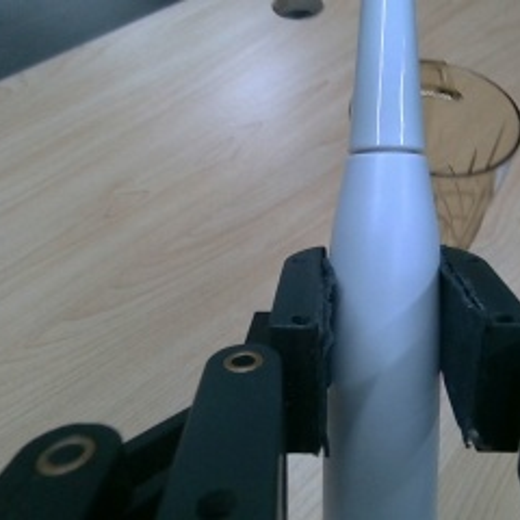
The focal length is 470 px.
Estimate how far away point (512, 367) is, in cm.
7.5
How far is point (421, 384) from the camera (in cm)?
9.3
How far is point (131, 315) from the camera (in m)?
0.264
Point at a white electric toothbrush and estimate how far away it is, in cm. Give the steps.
Location: (384, 393)
Edge pixels: (330, 259), (439, 261)
Size in the image = sqrt((439 - 330)^2 + (261 - 259)^2) = 109 px
Actual size ≈ 2.2 cm
Depth = focal length * actual size / size in the image = 470 * 2.2 / 109 = 9.5 cm
